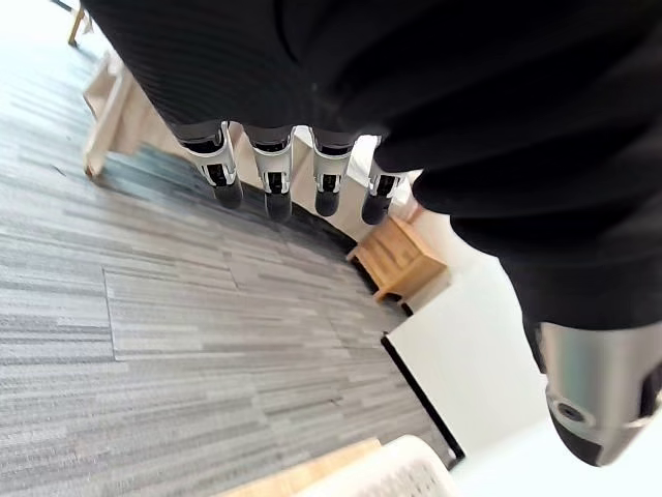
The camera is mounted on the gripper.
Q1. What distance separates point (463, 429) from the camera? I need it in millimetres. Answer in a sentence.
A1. The distance between the lens and point (463, 429) is 1387 millimeters.

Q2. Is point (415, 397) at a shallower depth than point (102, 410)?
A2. no

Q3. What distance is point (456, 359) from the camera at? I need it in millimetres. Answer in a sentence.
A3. The camera's distance to point (456, 359) comes out to 1459 millimeters.

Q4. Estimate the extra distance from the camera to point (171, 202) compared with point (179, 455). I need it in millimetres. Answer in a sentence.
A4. The depth offset of point (171, 202) relative to point (179, 455) is 489 millimeters.

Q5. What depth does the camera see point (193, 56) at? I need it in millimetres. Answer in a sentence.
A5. Point (193, 56) is at a depth of 60 millimeters.

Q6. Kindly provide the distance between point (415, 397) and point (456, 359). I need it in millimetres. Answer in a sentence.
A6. The distance from point (415, 397) to point (456, 359) is 263 millimeters.

